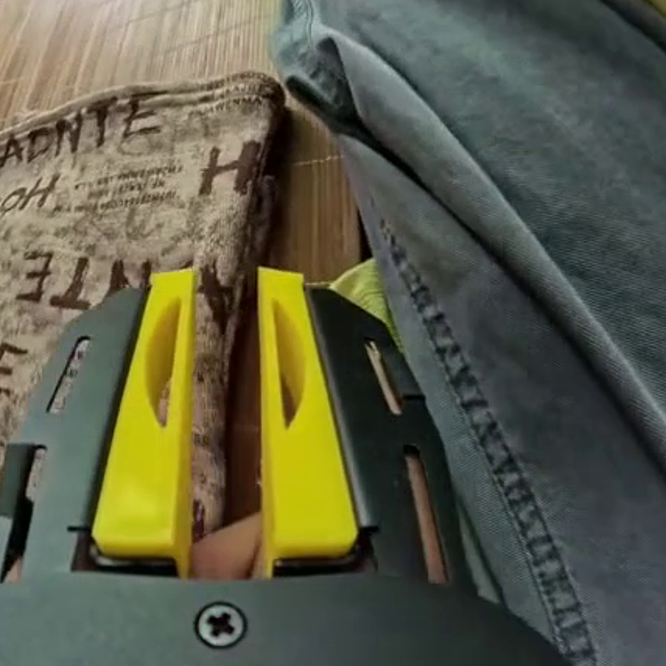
Prompt: For my depth test, please say which of pixel (562, 318) and pixel (164, 49) is the farther object.
Options: pixel (562, 318) | pixel (164, 49)
Response: pixel (164, 49)

Prompt: Measure the straight-line distance from pixel (164, 49) to pixel (562, 318).
Options: 773 mm | 301 mm | 483 mm
Response: 301 mm

Prompt: How far away does pixel (433, 327) sit from the point where this was shot?
Options: 146 mm | 70 mm
Response: 146 mm

Prompt: What's nearer the camera in this picture, pixel (514, 584) or pixel (59, 56)?
Options: pixel (59, 56) | pixel (514, 584)
Response: pixel (514, 584)

Prompt: Can you tell me which is farther away, pixel (392, 16) or pixel (55, 279)?
Options: pixel (392, 16) | pixel (55, 279)
Response: pixel (55, 279)

Prompt: Distance from pixel (433, 327) to pixel (59, 56)?
Options: 388 mm | 786 mm | 192 mm | 95 mm
Response: 388 mm

